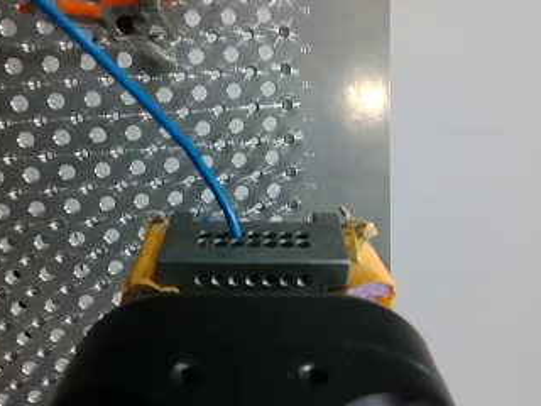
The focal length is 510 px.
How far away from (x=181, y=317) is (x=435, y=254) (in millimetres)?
322

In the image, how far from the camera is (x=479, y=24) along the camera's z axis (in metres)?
0.347

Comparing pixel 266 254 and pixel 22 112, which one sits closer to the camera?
pixel 266 254

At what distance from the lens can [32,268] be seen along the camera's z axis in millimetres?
309

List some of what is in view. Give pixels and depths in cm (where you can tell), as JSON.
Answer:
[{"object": "blue cable", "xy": [168, 127]}, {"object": "connector", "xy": [251, 264], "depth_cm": 11.4}]

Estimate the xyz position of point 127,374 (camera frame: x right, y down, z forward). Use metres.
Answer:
(-0.020, 0.024, 0.071)

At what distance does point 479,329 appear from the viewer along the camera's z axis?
39.3cm

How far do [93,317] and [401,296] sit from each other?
216 millimetres

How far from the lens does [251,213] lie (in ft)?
1.095

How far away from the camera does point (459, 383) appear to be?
399 mm

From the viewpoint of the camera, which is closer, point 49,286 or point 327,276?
point 327,276

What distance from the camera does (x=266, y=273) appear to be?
0.115 m

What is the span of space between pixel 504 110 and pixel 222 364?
0.342 metres

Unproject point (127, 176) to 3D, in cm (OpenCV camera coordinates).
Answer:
(-8.7, -1.6, 30.7)

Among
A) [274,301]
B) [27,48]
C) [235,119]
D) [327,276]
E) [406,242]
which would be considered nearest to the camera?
[274,301]

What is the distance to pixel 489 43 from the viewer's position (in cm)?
34.9

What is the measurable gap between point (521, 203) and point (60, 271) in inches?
12.67

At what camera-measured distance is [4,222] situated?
30.0cm
